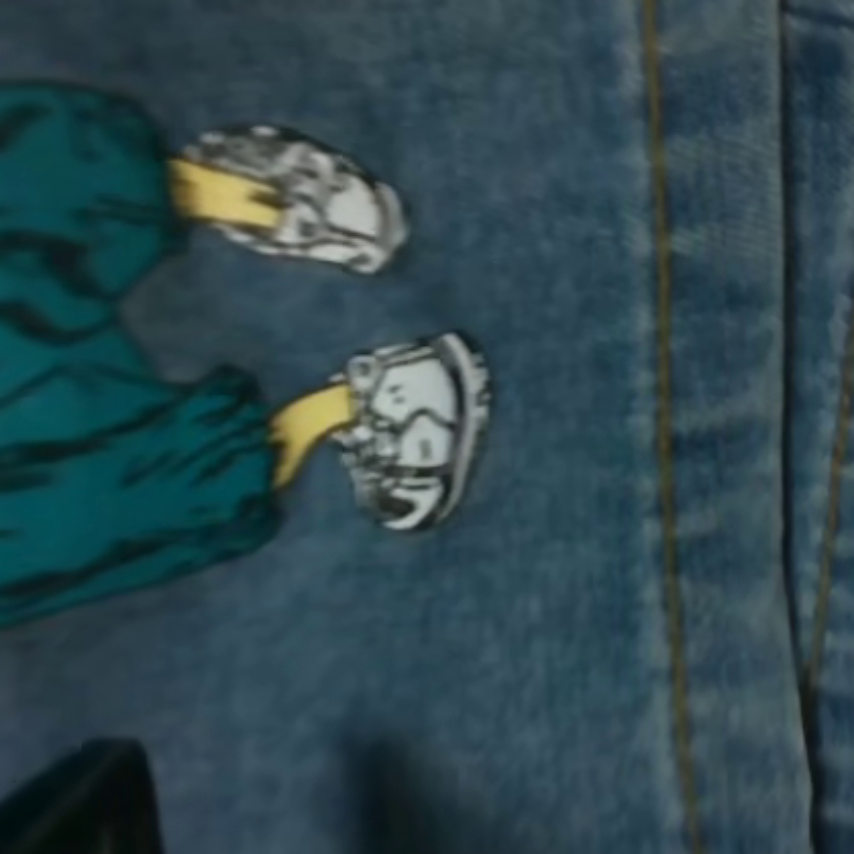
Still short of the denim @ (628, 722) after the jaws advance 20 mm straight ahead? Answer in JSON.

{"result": true}

